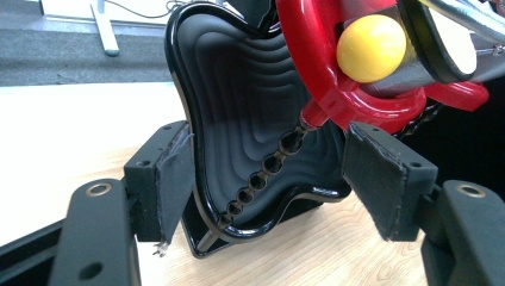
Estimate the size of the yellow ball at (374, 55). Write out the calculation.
Actual size ~ 3.0 cm
Endpoints: (357, 21), (385, 76)
Size in the image = sqrt((385 - 357)**2 + (76 - 21)**2) = 62 px
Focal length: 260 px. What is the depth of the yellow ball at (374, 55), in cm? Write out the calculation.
Distance from the camera = focal length * actual size / size in the image = 260 * 3.0 / 62 = 12.6 cm
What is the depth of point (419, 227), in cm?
7.2
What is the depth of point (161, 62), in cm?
152.1
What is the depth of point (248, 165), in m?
0.340
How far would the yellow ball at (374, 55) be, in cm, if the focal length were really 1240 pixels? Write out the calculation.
Distance from the camera = focal length * actual size / size in the image = 1240 * 3.0 / 62 = 60.0 cm
